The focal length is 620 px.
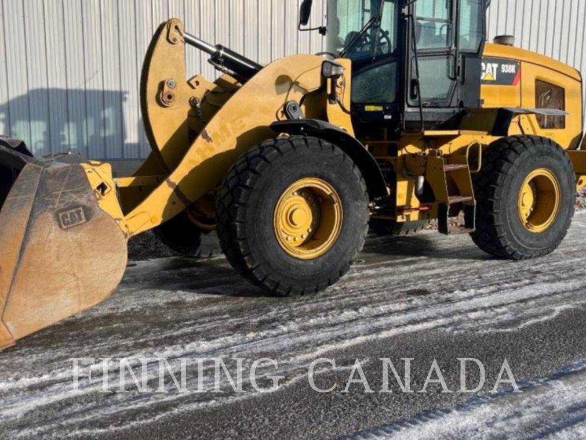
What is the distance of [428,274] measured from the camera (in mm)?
5370

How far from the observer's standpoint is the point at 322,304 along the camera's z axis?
4473 millimetres

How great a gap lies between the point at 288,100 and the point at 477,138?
208 cm

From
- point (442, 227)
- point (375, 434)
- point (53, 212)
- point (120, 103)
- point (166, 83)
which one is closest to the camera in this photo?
point (375, 434)

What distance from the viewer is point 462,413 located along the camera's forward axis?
2.91 meters

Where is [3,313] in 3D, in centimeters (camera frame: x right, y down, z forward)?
(-159, 51, 339)

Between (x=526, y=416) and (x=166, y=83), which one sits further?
(x=166, y=83)

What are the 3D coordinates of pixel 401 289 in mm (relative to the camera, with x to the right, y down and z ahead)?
(847, 539, 4880)

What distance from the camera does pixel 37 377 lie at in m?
3.21

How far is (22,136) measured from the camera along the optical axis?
9.81m

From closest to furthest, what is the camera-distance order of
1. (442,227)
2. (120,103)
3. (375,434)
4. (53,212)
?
1. (375,434)
2. (53,212)
3. (442,227)
4. (120,103)

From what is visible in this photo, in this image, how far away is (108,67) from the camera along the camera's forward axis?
10.3 meters

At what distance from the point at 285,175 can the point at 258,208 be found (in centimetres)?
32

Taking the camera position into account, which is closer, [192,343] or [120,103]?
[192,343]

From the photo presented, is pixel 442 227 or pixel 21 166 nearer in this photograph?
pixel 21 166

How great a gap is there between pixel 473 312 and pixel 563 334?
0.60 m

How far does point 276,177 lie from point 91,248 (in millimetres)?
1352

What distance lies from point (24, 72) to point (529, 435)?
9.29m

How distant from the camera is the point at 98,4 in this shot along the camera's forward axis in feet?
33.0

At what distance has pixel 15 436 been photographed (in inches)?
105

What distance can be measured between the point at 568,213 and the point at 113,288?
14.8 ft

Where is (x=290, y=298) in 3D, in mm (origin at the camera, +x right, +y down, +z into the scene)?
(-18, 572, 4589)

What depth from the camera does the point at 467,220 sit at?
5.79m
